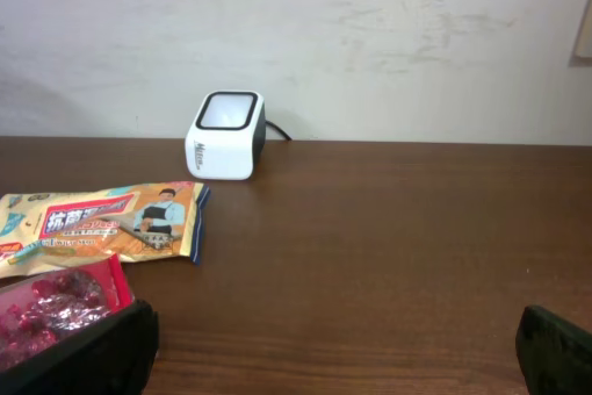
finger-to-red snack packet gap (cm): 26.9
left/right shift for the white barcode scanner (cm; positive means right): -14.6
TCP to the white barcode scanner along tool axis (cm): 39.2
